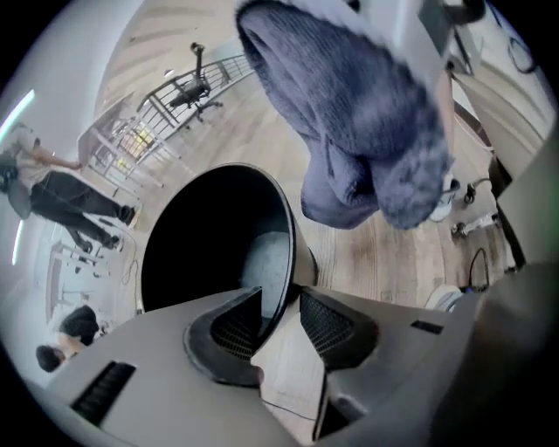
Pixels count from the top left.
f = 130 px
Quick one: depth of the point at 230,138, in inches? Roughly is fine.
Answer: about 30 inches
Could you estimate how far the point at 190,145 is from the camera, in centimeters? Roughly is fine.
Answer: about 101 centimeters
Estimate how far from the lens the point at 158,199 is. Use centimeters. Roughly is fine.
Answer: about 78 centimeters
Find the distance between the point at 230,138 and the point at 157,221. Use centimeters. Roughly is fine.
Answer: about 83 centimeters
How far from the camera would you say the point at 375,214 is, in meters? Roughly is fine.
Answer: about 0.30 meters
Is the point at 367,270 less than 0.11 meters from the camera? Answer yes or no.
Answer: no
